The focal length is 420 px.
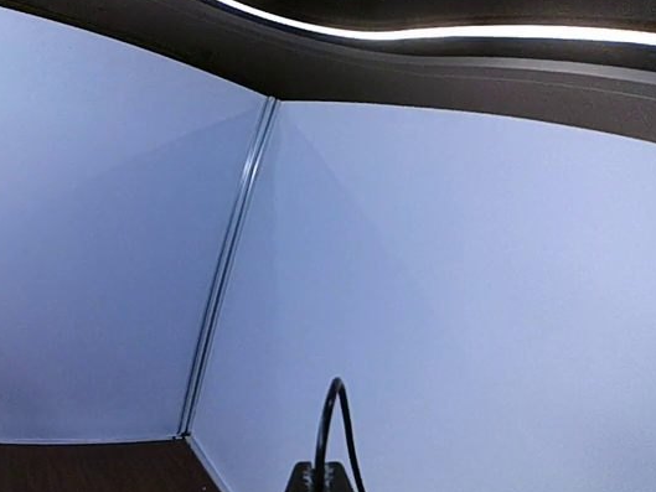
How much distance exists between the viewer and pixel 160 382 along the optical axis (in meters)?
1.008

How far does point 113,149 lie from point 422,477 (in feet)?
2.760

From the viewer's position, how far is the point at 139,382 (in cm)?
96.7

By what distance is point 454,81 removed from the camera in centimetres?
310.8

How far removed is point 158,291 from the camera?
0.944 m

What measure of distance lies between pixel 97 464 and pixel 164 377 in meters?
0.298

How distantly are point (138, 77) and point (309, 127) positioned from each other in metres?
0.387

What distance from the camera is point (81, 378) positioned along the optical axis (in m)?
0.855

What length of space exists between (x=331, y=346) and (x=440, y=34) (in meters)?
2.430

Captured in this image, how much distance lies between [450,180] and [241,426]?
71.0 cm

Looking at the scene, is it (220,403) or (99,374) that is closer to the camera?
(99,374)

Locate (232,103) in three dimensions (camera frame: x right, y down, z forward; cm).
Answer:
(-22.1, -33.5, 93.3)

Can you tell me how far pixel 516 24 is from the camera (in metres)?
1.979

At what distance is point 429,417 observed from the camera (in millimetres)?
577

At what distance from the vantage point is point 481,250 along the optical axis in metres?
0.566

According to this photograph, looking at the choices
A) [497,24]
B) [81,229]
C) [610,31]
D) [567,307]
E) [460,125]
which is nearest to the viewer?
[567,307]

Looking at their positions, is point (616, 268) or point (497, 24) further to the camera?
point (497, 24)

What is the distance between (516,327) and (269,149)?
70.6 cm

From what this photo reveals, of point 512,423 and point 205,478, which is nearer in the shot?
point 512,423

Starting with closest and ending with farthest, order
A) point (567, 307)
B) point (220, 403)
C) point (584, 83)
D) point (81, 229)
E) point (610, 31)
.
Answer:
1. point (567, 307)
2. point (81, 229)
3. point (220, 403)
4. point (610, 31)
5. point (584, 83)

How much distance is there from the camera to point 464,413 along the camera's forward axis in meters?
0.538

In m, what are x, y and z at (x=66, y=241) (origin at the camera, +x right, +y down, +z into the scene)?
(-0.549, -0.014, 0.767)

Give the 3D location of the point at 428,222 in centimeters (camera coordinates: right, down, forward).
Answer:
(15.5, -3.7, 64.0)
